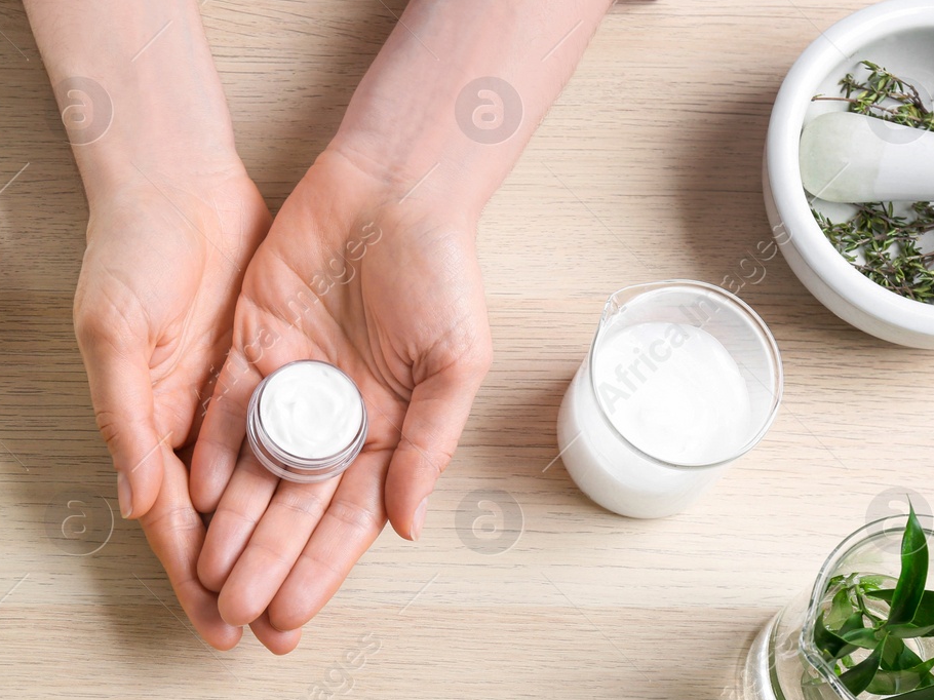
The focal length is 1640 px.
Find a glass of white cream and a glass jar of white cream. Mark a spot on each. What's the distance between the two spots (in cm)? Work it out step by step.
Glass of white cream: pixel (667, 396), depth ≈ 55.1 cm
Glass jar of white cream: pixel (306, 421), depth ≈ 53.5 cm
Difference across the image ≈ 12.2 cm
Depth difference = 55.1 - 53.5 = 1.6 cm
Total distance = √(difference across the image² + depth difference²) = √(12.2² + 1.6²) = 12.3 cm
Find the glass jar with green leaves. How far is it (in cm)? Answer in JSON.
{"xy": [888, 650], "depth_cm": 49.5}
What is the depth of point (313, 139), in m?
0.599
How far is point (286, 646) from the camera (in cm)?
52.8
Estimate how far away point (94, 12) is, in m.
0.584
